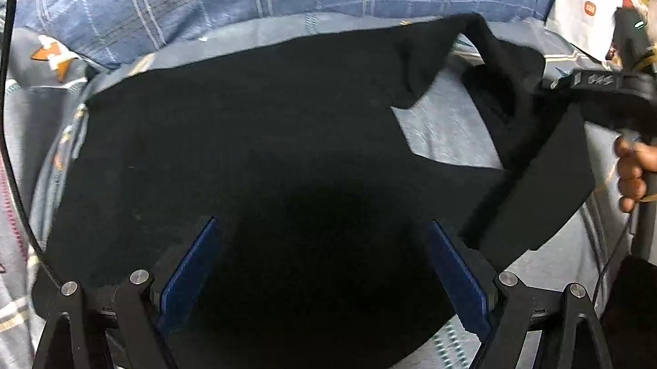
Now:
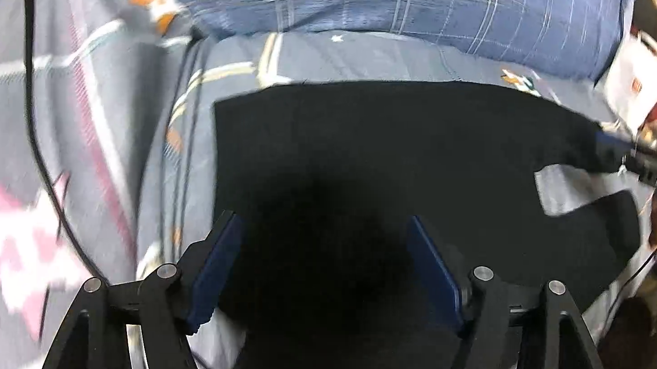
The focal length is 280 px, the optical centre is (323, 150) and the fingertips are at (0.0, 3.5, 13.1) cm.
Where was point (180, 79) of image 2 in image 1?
[72, 112]
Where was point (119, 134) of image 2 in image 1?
[15, 163]
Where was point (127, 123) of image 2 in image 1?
[20, 154]
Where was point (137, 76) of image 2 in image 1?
[29, 117]
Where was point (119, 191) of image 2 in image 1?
[15, 205]
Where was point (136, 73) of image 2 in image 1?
[28, 115]
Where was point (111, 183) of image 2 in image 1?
[10, 200]
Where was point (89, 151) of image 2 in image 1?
out of view
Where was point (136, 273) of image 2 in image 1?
[26, 265]
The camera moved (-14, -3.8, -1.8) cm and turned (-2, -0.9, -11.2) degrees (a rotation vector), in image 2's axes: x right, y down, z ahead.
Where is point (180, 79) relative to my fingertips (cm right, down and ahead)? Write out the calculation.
In image 1: (72, 112)
Lens distortion: too large to triangulate
Depth ~ 25.3 cm
Right of the camera ~ -14.6 cm
Down from the camera ~ -7.2 cm
From the fingertips = (right, down, depth) - fingertips = (-14.6, -7.2, 25.3) - (0.0, 3.5, 13.1) = (-14.6, -10.7, 12.2) cm
Would the fingertips close on that exact spot? no
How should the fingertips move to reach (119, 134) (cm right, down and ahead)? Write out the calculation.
In image 1: (15, 163)
Lens distortion: too large to triangulate
Depth ~ 15.8 cm
Right of the camera ~ -14.3 cm
Down from the camera ~ -1.1 cm
From the fingertips = (right, down, depth) - fingertips = (-14.3, -1.1, 15.8) - (0.0, 3.5, 13.1) = (-14.3, -4.6, 2.7) cm
Would the fingertips close on that exact spot? no
